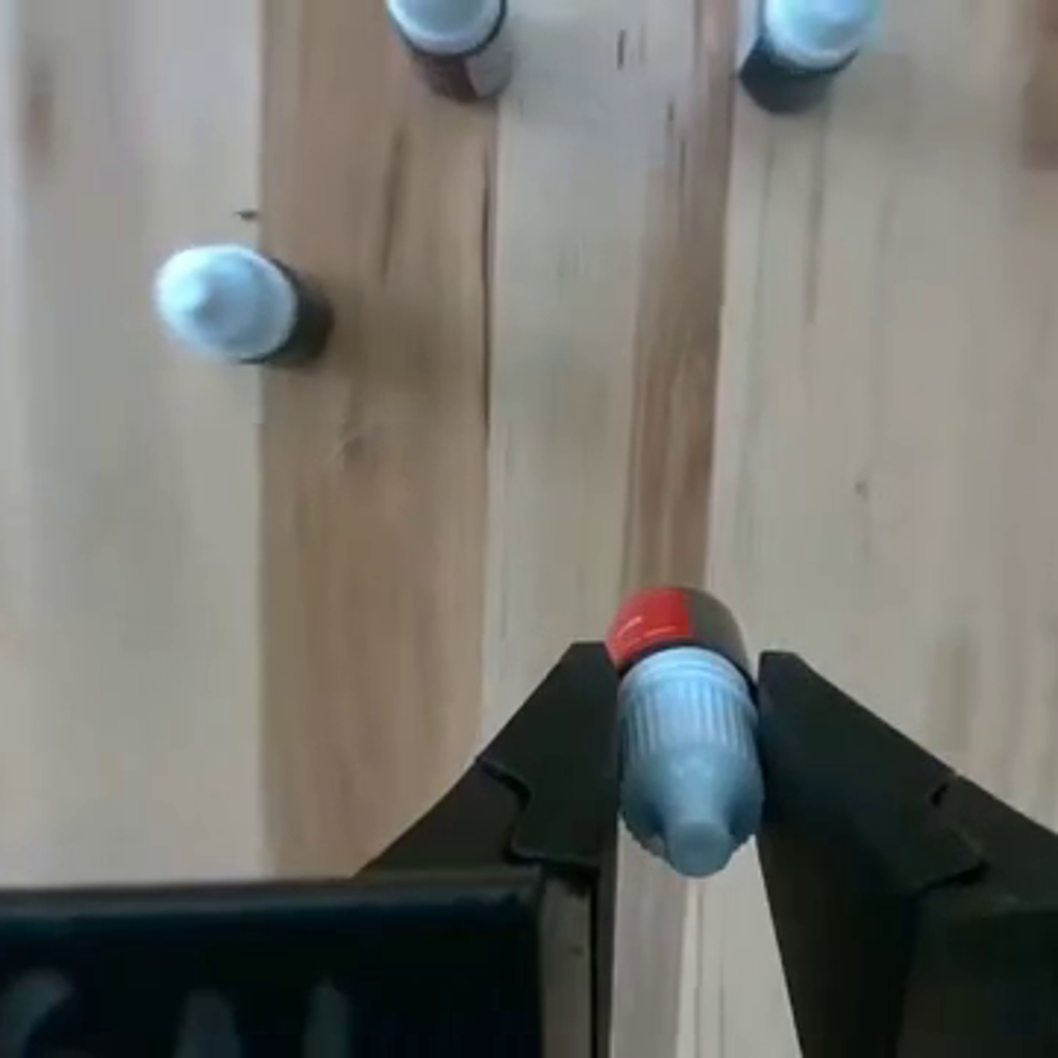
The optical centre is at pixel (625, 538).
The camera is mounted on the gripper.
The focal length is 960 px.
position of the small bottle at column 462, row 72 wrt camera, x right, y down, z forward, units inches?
[-1.1, -3.1, 6.4]
